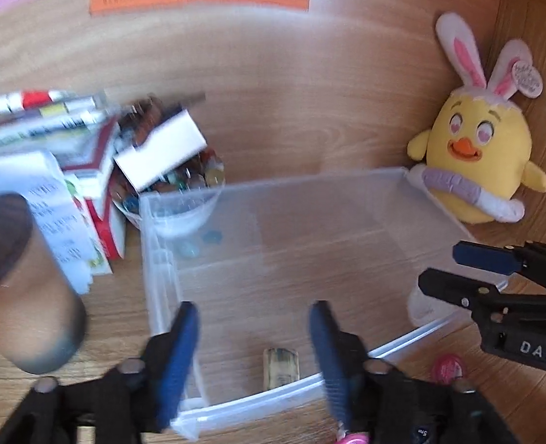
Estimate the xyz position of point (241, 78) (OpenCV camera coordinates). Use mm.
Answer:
(-30, -146, 280)

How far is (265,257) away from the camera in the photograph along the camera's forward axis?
27.9cm

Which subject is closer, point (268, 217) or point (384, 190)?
point (268, 217)

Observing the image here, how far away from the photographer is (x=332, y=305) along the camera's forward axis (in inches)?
9.68

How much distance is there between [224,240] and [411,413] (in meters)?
0.234

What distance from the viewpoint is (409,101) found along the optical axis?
358 mm

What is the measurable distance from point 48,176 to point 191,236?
5.32 inches

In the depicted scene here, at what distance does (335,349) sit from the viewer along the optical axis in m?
0.084

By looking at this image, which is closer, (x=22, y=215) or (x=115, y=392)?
(x=115, y=392)

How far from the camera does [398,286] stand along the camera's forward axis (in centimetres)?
26.7

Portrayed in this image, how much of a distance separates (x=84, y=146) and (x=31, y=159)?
0.180 feet

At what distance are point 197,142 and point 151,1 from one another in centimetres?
14.5

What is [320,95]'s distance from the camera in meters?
0.320

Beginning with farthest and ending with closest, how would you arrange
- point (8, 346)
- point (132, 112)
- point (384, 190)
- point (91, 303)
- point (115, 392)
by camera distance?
point (384, 190) > point (132, 112) > point (91, 303) > point (8, 346) > point (115, 392)

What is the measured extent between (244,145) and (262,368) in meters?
0.234

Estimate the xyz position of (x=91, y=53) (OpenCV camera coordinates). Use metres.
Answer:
(-0.164, -0.159, 0.208)

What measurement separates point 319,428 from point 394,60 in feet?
1.267

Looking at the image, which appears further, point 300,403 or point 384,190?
point 384,190

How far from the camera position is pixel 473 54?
0.922 feet

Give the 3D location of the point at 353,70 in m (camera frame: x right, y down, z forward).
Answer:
(0.095, -0.176, 0.308)

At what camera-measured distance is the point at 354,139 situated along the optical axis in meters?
0.375

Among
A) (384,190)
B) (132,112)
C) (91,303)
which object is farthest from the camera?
(384,190)

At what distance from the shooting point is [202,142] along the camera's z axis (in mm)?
238
